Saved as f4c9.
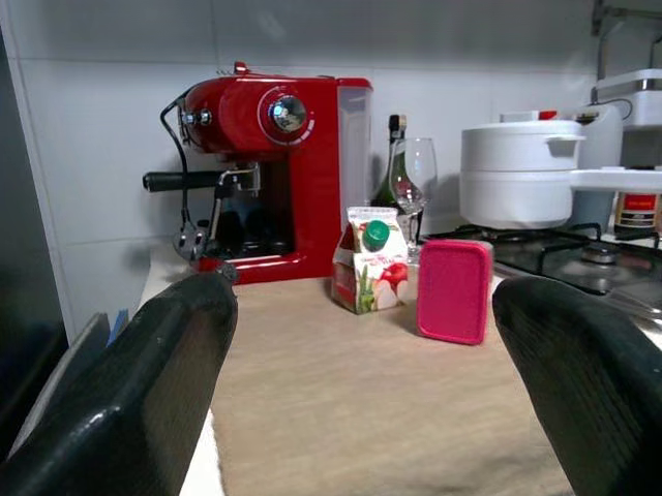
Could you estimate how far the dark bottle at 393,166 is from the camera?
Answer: Approx. 75.0cm
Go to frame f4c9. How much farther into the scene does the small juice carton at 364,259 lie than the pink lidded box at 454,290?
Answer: Approx. 8.7cm
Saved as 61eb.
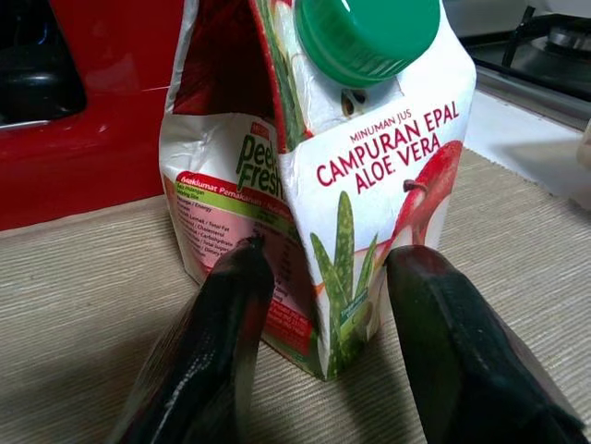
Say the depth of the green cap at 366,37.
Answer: Approx. 7.2cm
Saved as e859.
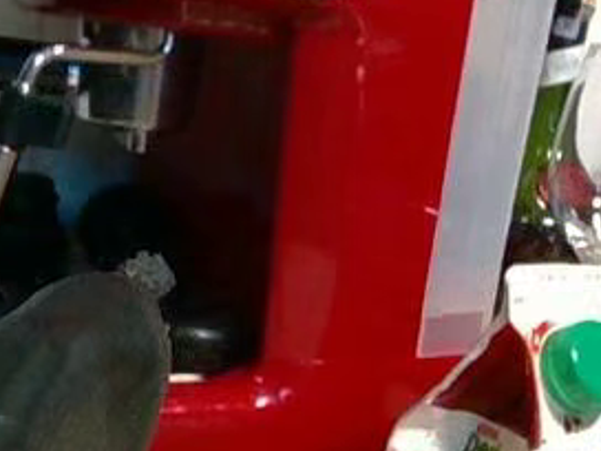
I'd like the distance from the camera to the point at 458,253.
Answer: Approx. 37.1cm
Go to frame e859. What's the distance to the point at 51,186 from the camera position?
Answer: Approx. 49.9cm
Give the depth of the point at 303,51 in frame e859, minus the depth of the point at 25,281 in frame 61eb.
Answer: 18.7cm
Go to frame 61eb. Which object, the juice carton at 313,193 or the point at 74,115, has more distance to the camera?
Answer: The point at 74,115
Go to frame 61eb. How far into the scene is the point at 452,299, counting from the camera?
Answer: Approx. 7.0cm
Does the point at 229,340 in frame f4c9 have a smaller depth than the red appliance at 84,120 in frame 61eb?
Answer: Yes
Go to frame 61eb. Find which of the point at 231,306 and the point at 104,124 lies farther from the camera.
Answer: The point at 104,124
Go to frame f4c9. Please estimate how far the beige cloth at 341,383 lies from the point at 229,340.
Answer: Approx. 24.7cm
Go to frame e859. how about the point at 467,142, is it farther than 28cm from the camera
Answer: Yes
